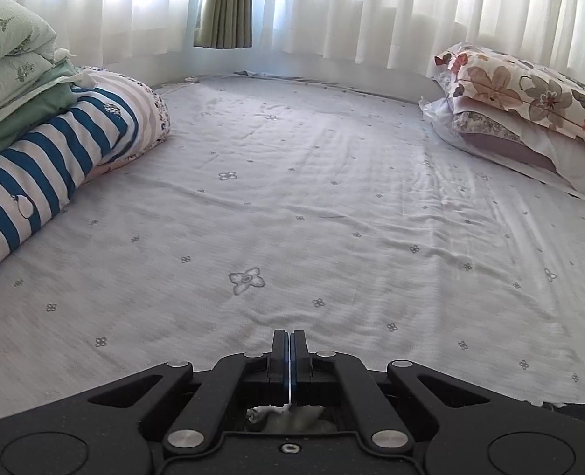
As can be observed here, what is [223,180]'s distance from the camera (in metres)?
0.58

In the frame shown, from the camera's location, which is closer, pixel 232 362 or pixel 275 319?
pixel 232 362

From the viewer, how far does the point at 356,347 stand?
32.1cm

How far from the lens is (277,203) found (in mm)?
530

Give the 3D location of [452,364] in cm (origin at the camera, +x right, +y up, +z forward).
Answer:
(16.1, -12.6, 30.7)

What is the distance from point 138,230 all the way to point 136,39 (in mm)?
909

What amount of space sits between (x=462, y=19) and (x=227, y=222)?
50.45 inches

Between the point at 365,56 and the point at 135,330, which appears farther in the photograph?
the point at 365,56

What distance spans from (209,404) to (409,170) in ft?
2.38

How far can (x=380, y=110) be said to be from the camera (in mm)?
1149

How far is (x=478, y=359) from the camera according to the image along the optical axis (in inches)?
12.40

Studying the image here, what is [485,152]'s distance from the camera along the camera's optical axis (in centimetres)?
88.7

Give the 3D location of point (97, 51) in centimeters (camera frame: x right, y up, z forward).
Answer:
(-57.1, 55.8, 80.4)

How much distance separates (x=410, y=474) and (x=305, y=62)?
1.55 meters

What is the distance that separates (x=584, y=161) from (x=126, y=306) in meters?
1.21

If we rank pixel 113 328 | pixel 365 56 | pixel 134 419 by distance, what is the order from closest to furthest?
pixel 134 419 → pixel 113 328 → pixel 365 56

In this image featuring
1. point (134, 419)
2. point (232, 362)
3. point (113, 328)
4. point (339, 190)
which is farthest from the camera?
point (339, 190)

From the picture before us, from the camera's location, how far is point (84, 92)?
1.703 feet

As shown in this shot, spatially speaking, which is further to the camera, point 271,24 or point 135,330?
point 271,24

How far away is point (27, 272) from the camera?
34.4cm

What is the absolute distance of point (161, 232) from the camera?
0.44 meters

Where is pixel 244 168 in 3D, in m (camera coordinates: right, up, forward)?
(-0.088, 0.126, 0.628)

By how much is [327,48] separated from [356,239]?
113.6 centimetres
